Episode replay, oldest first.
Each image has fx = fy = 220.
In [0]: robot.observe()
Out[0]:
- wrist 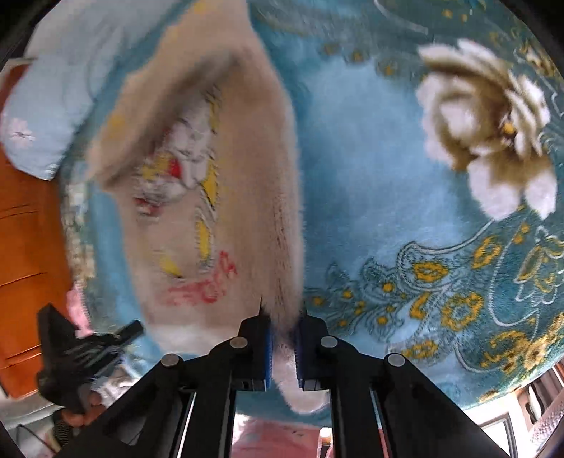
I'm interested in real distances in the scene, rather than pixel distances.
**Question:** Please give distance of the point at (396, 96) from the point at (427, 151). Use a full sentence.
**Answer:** A string stretched from the point at (396, 96) to the point at (427, 151) would measure 0.044 m.

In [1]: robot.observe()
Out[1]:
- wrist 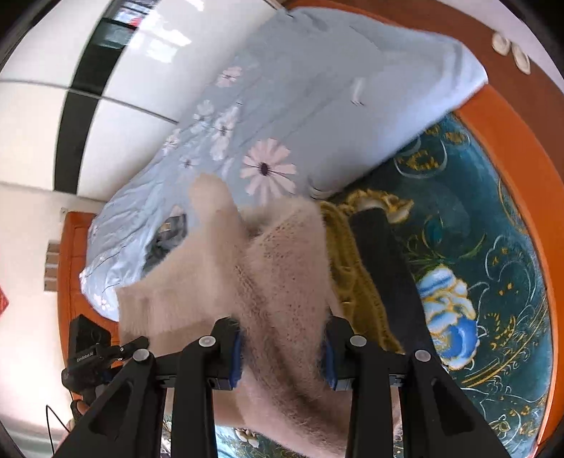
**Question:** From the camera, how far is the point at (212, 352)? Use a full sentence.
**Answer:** In camera coordinates, the point at (212, 352) has a depth of 0.069 m.

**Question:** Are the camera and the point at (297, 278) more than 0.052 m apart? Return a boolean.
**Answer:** True

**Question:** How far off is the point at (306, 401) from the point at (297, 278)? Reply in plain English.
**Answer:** Straight-line distance, the point at (297, 278) to the point at (306, 401): 0.059 m.

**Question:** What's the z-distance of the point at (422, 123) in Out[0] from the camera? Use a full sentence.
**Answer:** Looking through the camera, the point at (422, 123) in Out[0] is about 0.115 m away.

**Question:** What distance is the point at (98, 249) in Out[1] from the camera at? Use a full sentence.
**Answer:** The camera is separated from the point at (98, 249) in Out[1] by 0.799 m.

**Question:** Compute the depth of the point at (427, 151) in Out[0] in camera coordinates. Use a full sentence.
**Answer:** In camera coordinates, the point at (427, 151) in Out[0] has a depth of 0.119 m.

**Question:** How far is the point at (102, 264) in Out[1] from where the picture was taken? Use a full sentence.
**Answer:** The camera's distance to the point at (102, 264) in Out[1] comes out to 0.751 m.

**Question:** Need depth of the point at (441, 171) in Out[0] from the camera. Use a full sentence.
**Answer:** The point at (441, 171) in Out[0] appears at a camera distance of 0.117 m.

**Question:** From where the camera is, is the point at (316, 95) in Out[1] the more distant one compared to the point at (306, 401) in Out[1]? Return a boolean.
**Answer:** True

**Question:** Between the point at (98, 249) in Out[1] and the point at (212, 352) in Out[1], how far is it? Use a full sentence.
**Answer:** Measured in 3D, the distance from the point at (212, 352) in Out[1] to the point at (98, 249) in Out[1] is 1.134 m.

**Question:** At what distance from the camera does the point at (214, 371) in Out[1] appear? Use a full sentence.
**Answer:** From where the picture was taken, the point at (214, 371) in Out[1] is about 0.063 m away.

